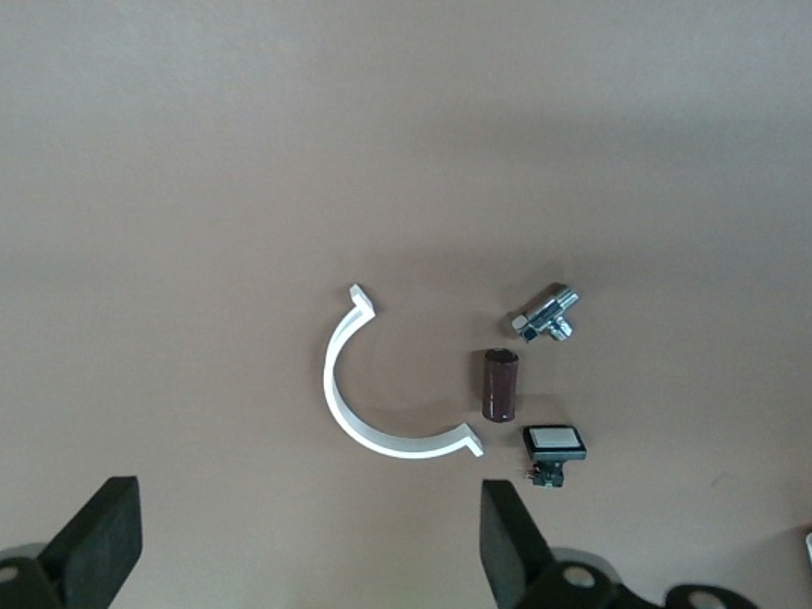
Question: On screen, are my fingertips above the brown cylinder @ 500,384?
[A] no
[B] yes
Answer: A

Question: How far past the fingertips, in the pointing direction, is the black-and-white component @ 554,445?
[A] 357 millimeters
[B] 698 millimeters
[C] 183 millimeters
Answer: A

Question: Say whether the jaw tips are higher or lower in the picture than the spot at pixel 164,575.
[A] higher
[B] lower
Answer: A

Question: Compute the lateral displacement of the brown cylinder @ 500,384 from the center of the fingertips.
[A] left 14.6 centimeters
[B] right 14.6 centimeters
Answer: B

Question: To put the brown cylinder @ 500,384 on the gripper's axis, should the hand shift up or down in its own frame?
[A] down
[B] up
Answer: A

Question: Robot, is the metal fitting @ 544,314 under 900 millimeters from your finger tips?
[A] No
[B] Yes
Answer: B

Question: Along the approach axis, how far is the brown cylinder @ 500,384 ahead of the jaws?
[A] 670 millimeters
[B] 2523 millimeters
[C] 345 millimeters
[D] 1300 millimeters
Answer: C

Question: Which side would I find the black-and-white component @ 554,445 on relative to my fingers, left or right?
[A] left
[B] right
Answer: B

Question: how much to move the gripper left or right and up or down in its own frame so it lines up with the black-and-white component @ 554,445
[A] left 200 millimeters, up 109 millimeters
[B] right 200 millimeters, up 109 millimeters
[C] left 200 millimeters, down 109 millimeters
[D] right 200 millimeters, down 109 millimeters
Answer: D

